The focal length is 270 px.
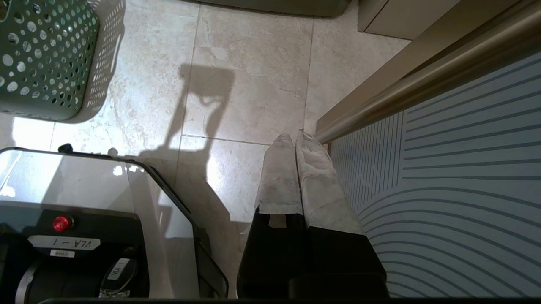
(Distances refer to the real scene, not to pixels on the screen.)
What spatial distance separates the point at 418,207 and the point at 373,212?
0.357 feet

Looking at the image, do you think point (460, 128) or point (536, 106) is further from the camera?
point (460, 128)

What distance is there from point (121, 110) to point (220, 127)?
0.28m

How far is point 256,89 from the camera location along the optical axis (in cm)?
78.8

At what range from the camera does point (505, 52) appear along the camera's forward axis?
12.3 centimetres

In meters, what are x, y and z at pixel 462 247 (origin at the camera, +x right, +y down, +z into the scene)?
(0.162, 0.081, 0.225)

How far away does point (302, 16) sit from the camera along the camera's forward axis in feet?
2.67

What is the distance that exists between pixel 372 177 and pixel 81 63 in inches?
29.89

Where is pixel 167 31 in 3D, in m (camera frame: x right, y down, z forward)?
(-0.298, -0.347, 0.782)

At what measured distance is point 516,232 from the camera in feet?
0.60

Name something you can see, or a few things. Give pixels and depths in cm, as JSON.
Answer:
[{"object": "basket", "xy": [42, 59], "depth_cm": 56.2}]

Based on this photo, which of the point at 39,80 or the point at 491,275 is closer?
the point at 491,275

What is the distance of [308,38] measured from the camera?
0.81 m

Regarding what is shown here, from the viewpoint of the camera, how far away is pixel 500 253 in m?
0.19

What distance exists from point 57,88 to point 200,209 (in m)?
0.44

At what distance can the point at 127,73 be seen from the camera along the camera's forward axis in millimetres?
762

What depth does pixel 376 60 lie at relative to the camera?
824mm

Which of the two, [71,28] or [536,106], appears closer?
[536,106]
